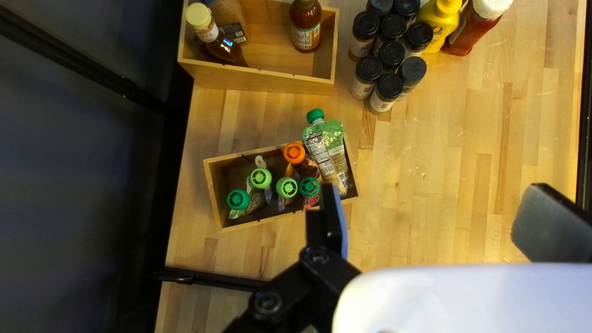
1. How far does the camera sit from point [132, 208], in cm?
Point [132, 208] lies at roughly 76.7 cm from the camera.
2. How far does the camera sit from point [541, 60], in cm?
Point [541, 60] lies at roughly 63.9 cm from the camera.
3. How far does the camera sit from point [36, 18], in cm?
Point [36, 18] lies at roughly 49.4 cm from the camera.
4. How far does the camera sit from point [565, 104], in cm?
Point [565, 104] lies at roughly 62.8 cm from the camera.
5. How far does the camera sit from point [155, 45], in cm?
Point [155, 45] lies at roughly 80.3 cm from the camera.
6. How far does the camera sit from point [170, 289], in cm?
Point [170, 289] lies at roughly 64.9 cm from the camera.
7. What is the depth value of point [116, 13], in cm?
The depth at point [116, 13] is 66.3 cm.
